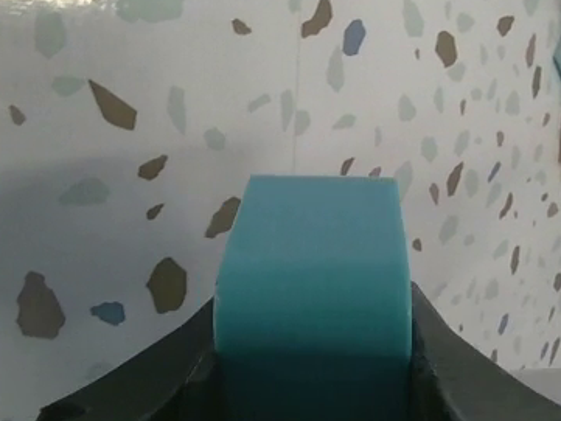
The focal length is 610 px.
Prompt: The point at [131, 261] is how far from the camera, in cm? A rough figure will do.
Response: 19cm.

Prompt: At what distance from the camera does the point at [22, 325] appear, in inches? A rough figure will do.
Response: 7in.

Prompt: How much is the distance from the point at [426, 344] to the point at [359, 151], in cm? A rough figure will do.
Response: 17cm.

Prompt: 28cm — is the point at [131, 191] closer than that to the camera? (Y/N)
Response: Y.

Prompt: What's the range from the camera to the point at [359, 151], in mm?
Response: 257mm.

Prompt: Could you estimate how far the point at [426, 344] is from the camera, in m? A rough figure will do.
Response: 0.10m.

